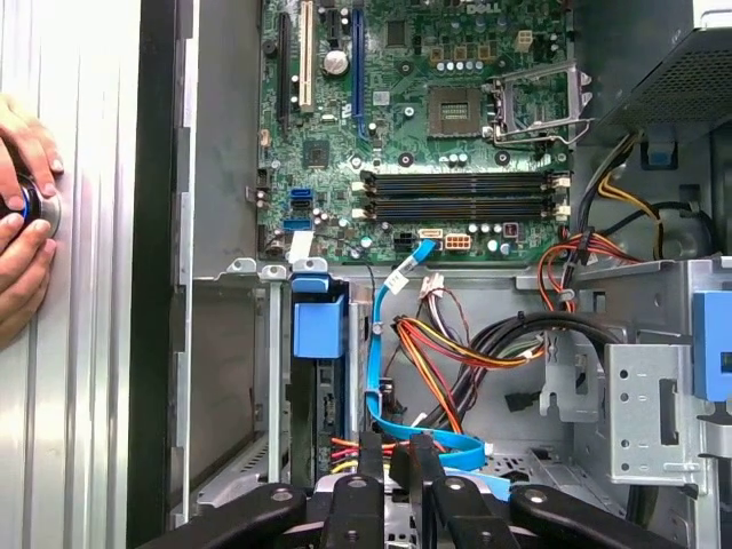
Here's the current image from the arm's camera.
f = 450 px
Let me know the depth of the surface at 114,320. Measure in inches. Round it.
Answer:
16 inches
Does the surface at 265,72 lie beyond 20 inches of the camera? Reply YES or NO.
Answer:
NO
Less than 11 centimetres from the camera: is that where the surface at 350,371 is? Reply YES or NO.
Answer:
NO
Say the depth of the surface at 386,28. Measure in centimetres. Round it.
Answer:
37 centimetres
